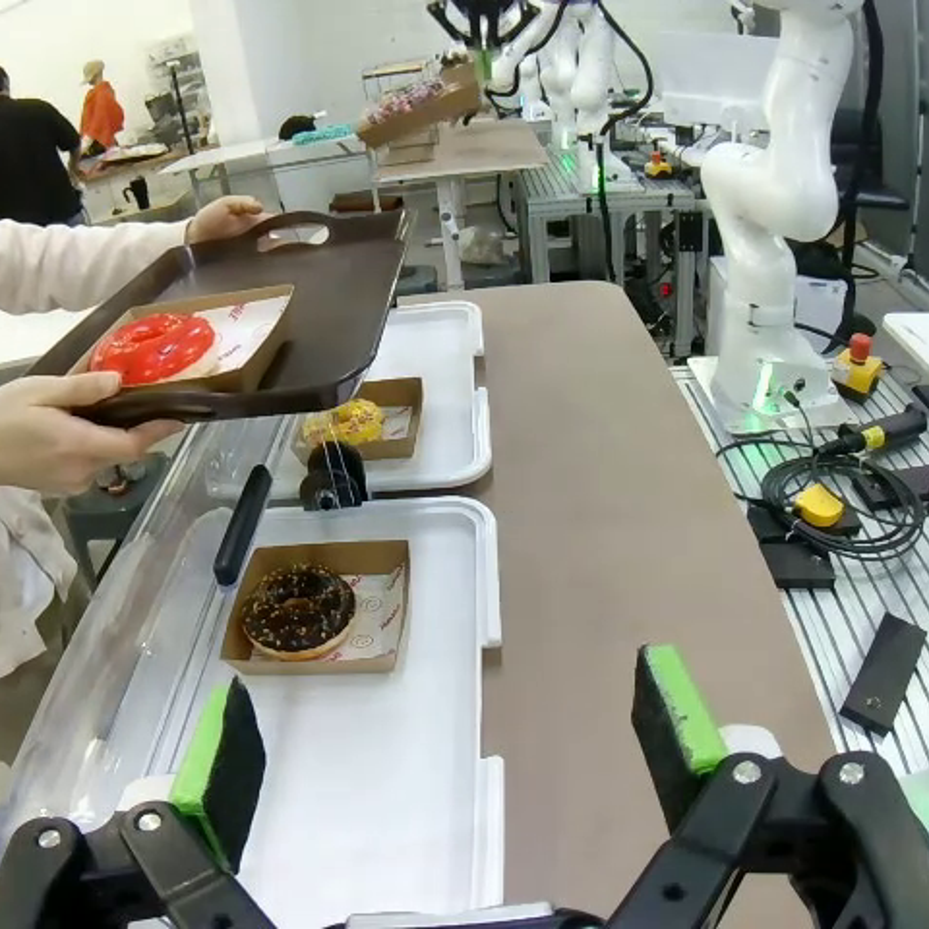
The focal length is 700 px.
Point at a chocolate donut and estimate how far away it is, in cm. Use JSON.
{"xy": [297, 606], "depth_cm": 56.0}
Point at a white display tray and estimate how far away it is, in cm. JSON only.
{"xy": [362, 775], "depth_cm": 45.2}
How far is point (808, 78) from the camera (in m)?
0.657
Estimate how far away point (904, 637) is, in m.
0.592
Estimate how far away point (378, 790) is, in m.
0.439
